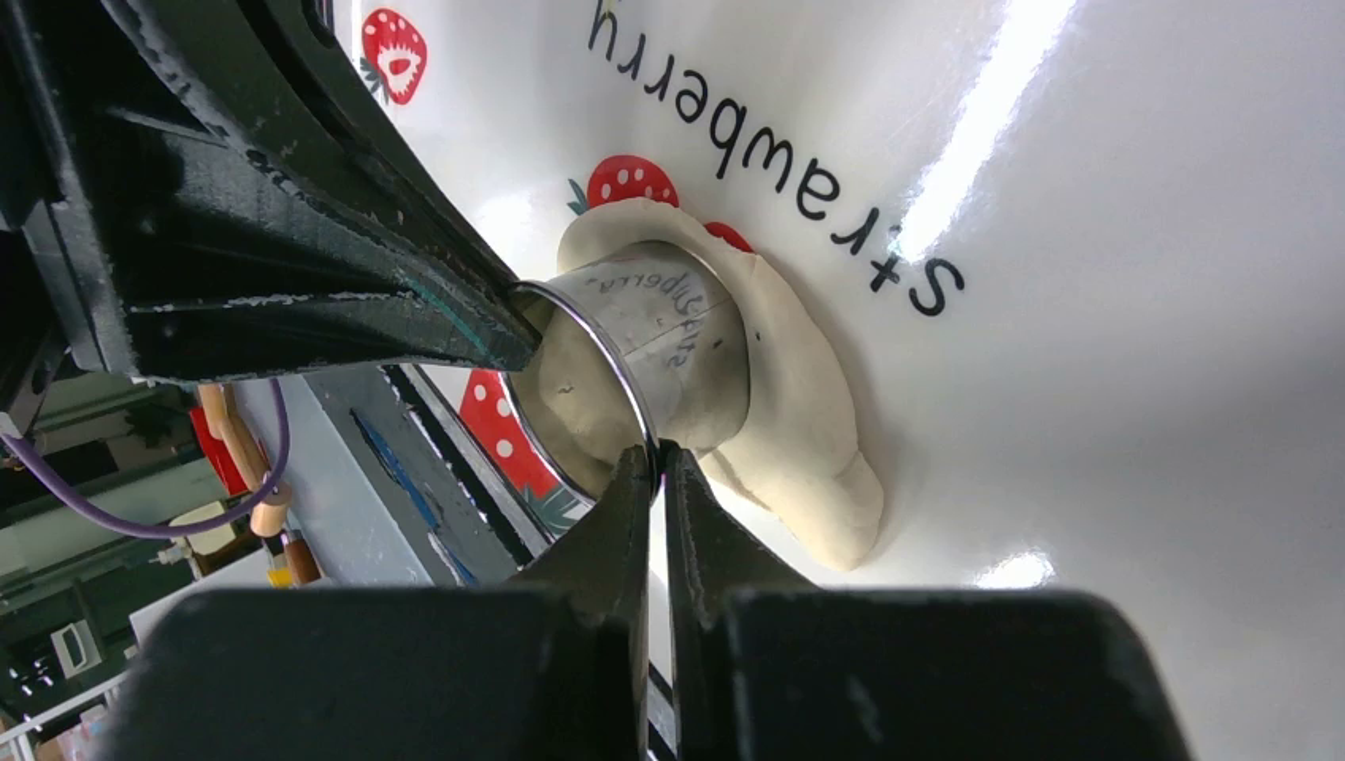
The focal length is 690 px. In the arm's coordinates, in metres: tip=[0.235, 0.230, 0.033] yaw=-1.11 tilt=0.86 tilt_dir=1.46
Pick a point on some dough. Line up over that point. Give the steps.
Dough: at (792, 463)
Where the gripper would land: (719, 430)
Gap right in the image ≈ 0.018 m
Gap up in the image ≈ -0.002 m
Image right, in the arm's axes = (cos(yaw), sin(yaw)) = (cos(-1.11), sin(-1.11)) = (0.445, -0.896)
Image up, in the arm's axes = (-sin(yaw), cos(yaw)) = (0.896, 0.445)
Move = gap right · image right + gap up · image up = 0.018 · (0.445, -0.896) + (-0.002) · (0.896, 0.445) = (0.006, -0.017) m
Target = tip + move = (0.235, 0.230) + (0.006, -0.017) = (0.241, 0.213) m
Length of the move = √(0.006² + (-0.017)²) = 0.018 m
Lined up before moving (within 0.02 m)? 0.018 < 0.02, so yes
